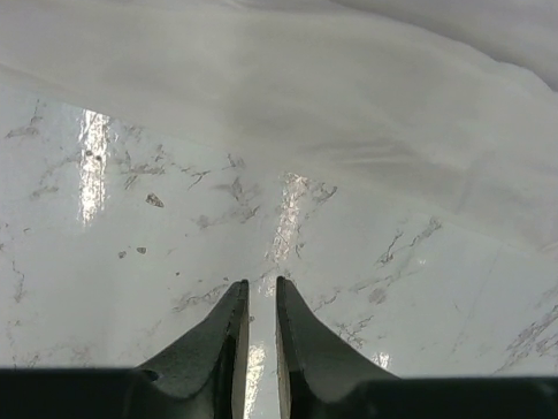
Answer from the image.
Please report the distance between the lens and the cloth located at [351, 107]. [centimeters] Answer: The cloth located at [351, 107] appears at a camera distance of 26.1 centimeters.
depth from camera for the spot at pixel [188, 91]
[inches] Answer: The spot at pixel [188, 91] lies at roughly 9.5 inches from the camera.
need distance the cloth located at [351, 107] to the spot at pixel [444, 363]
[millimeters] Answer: Measured point to point, the cloth located at [351, 107] and the spot at pixel [444, 363] are 222 millimeters apart.
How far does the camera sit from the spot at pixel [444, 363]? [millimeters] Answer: In this image, the depth of the spot at pixel [444, 363] is roughly 354 millimeters.
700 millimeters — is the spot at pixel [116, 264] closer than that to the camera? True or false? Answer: true
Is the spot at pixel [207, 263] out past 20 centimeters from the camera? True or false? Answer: true
